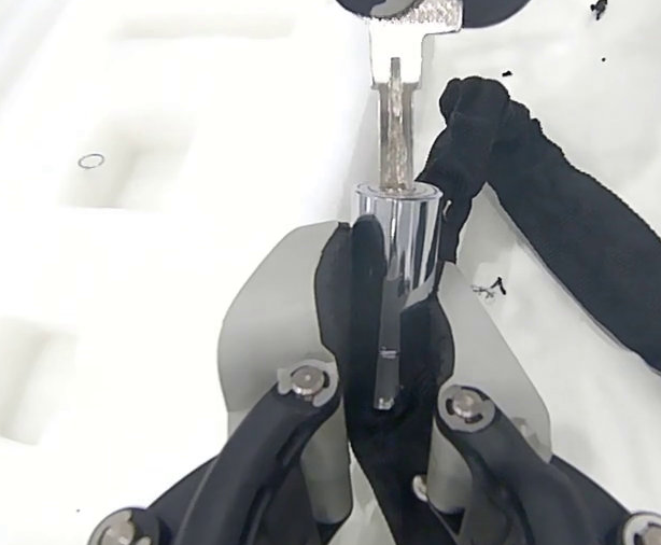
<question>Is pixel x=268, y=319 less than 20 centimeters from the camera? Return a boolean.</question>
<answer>true</answer>
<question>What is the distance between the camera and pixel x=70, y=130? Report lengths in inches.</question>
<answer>9.4 inches</answer>
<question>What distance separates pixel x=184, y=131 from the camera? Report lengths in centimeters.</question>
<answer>22.5 centimeters</answer>
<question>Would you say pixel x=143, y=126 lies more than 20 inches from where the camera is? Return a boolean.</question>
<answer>false</answer>
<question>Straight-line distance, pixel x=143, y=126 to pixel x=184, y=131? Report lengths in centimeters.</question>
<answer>2.2 centimeters</answer>
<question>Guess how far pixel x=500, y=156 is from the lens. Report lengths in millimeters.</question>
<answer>195 millimeters</answer>
